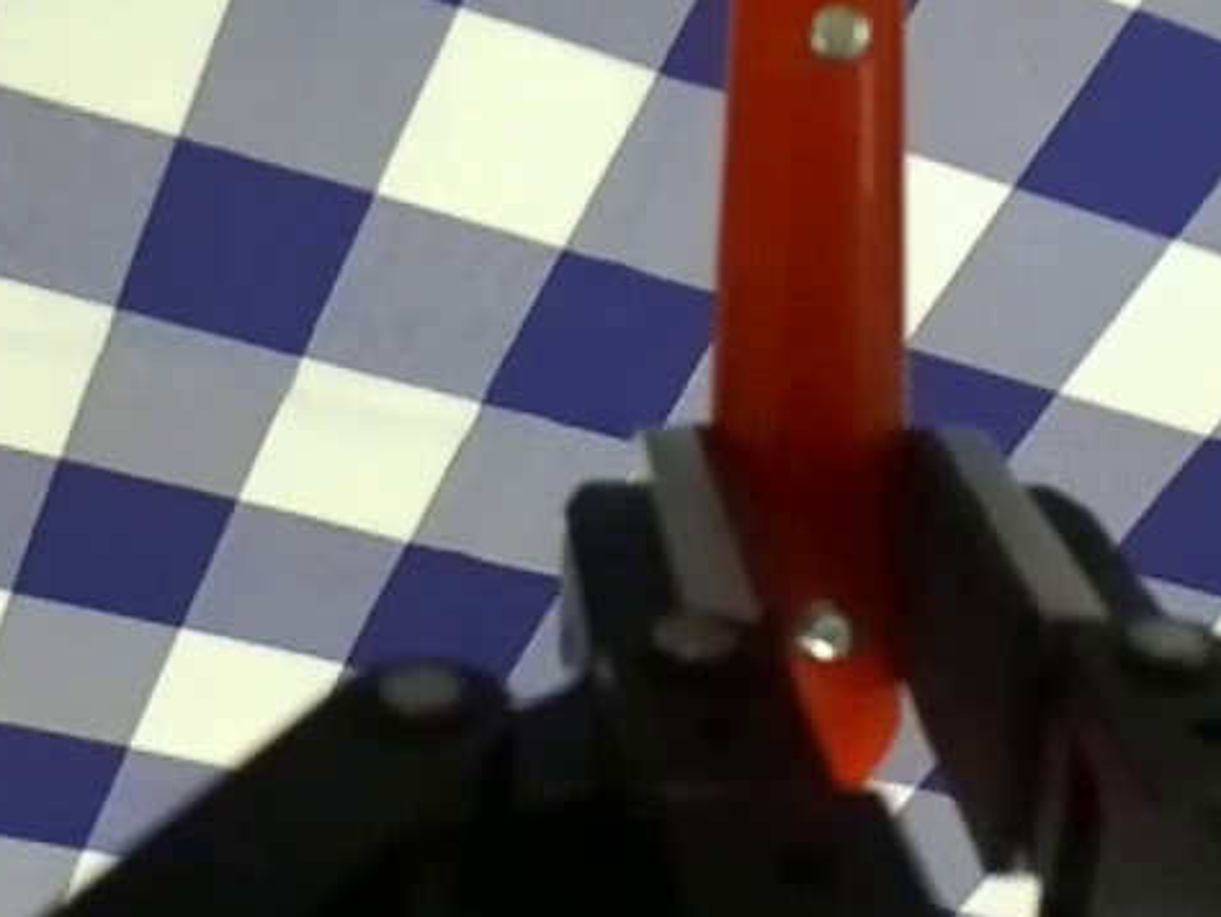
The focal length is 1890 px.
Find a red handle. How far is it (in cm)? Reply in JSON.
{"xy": [810, 279], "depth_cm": 16.0}
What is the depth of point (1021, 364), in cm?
40.8
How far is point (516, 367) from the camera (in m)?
0.398
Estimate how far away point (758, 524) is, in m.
0.155
